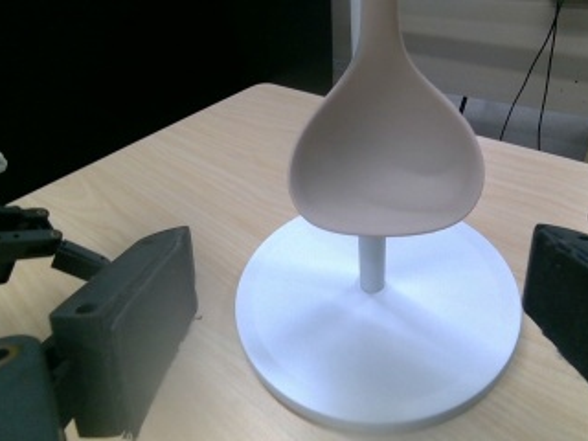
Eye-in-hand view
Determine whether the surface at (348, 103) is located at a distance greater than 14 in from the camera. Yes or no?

No

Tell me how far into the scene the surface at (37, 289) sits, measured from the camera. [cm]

36.7

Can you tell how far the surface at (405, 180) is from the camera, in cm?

18.7

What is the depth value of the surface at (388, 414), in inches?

8.8

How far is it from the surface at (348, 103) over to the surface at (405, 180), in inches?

1.8

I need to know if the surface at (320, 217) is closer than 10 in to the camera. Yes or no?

Yes

